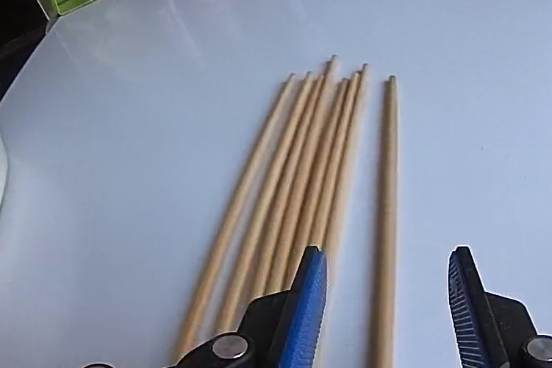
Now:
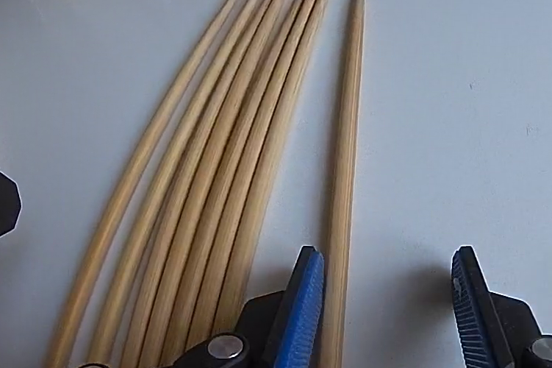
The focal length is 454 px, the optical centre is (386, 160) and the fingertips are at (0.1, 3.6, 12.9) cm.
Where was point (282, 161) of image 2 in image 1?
[344, 226]
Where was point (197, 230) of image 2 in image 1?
[284, 280]
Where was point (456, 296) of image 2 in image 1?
[453, 297]
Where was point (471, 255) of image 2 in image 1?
[467, 256]
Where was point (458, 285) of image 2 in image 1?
[455, 285]
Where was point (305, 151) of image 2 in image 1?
[361, 213]
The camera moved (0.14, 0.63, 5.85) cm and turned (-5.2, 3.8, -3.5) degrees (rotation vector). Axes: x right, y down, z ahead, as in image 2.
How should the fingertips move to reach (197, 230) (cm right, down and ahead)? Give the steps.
Match in image 1: (284, 280)
Lens distortion: too large to triangulate
Depth by eye ≈ 13.7 cm
Right of the camera ≈ -6.1 cm
Down from the camera ≈ 2.3 cm
Offset = (right, down, depth) − fingertips = (-6.1, 2.3, 13.7) − (0.1, 3.6, 12.9) = (-6.2, -1.3, 0.8) cm
Would closing now pinch that exact spot? no
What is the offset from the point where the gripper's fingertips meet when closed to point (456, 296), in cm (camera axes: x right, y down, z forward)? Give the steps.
Match in image 1: (453, 297)
Lens distortion: too large to triangulate
Depth by eye ≈ 11.2 cm
Right of the camera ≈ 1.8 cm
Down from the camera ≈ 3.5 cm
Offset = (right, down, depth) − fingertips = (1.8, 3.5, 11.2) − (0.1, 3.6, 12.9) = (1.7, -0.1, -1.7) cm
Would closing now pinch that exact spot? yes
